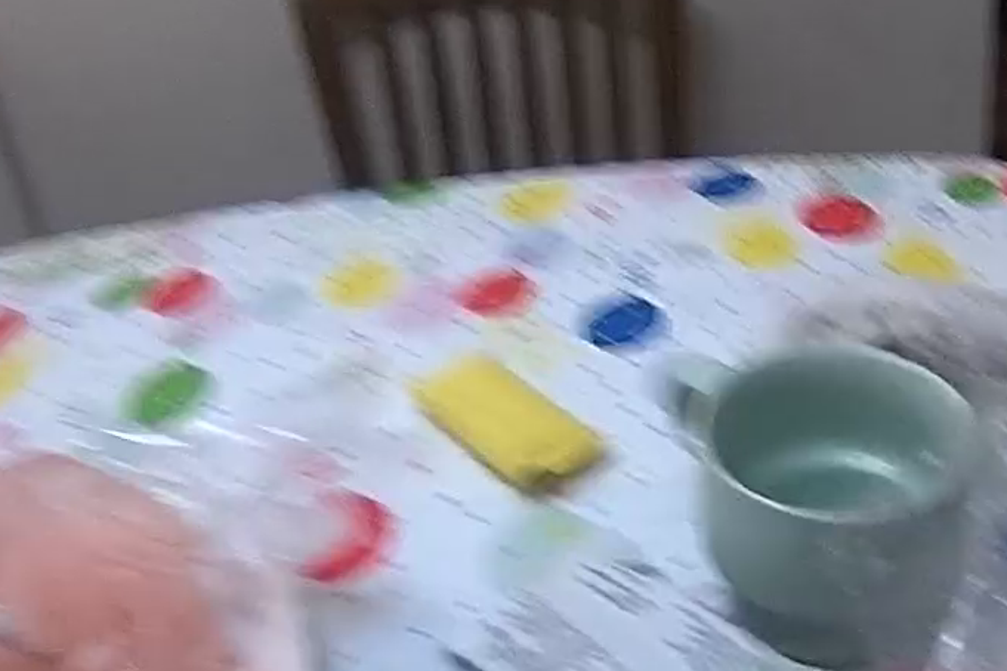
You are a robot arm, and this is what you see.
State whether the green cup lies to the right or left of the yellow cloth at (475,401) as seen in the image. Right.
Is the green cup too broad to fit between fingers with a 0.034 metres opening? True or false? True.
